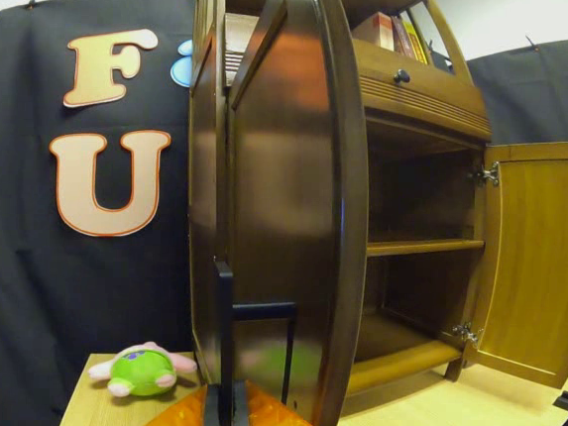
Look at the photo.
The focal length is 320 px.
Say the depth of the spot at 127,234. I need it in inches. 30.0 inches.
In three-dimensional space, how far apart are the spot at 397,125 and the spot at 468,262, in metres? 0.399 metres.
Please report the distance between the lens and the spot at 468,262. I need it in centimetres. 63.1 centimetres.
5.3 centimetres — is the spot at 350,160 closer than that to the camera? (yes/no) No.
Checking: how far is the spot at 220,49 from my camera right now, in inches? 14.2 inches.
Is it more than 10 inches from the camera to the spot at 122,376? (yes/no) Yes.
